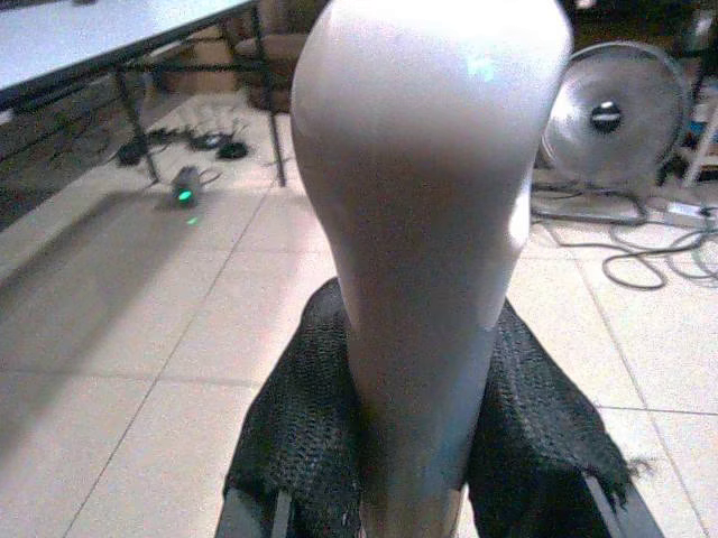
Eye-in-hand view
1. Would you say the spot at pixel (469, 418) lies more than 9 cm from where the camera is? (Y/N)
N.
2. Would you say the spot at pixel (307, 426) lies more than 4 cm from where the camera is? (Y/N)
Y.
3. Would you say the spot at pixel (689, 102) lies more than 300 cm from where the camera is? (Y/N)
N.
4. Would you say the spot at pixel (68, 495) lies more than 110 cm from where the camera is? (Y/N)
N.
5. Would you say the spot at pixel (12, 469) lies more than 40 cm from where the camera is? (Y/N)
Y.
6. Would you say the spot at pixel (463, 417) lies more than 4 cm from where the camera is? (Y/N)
Y.
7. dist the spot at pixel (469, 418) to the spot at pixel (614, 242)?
144.7 cm.
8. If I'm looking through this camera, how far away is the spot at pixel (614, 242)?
132.1 cm.
